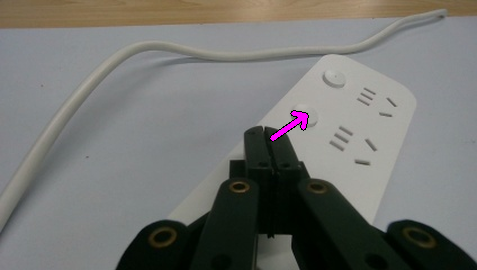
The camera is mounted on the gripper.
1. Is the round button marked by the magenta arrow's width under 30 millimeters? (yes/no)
yes
